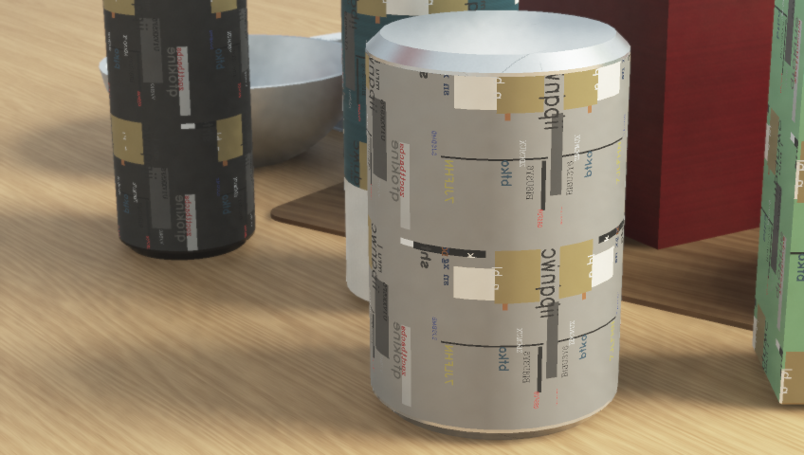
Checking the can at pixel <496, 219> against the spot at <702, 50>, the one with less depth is the can at pixel <496, 219>.
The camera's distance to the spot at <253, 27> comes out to 103.6 centimetres.
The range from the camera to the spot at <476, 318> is 42.2 centimetres.
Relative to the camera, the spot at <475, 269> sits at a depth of 41.8 centimetres.
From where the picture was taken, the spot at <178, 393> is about 46.9 centimetres away.
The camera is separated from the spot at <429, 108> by 40.9 centimetres.
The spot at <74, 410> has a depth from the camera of 45.8 centimetres.
